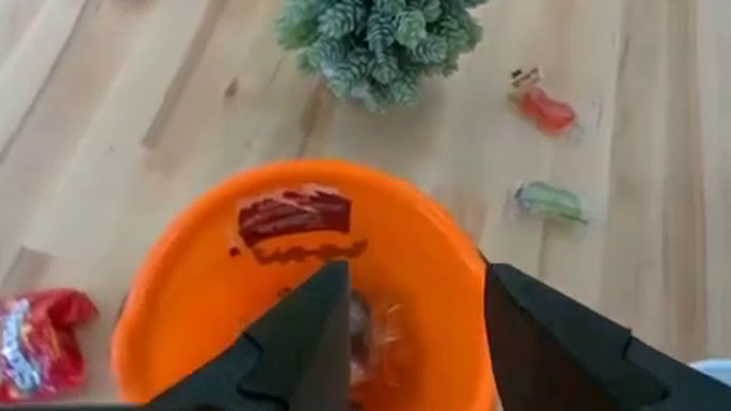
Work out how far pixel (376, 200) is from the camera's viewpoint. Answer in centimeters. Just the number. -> 29.4
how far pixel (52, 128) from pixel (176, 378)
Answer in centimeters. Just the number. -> 25.8
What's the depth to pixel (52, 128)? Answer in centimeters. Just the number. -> 43.1
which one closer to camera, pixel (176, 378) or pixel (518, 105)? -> pixel (176, 378)
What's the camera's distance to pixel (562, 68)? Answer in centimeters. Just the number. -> 48.8
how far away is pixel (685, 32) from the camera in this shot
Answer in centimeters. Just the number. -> 51.5
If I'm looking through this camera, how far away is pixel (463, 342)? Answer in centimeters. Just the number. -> 28.0
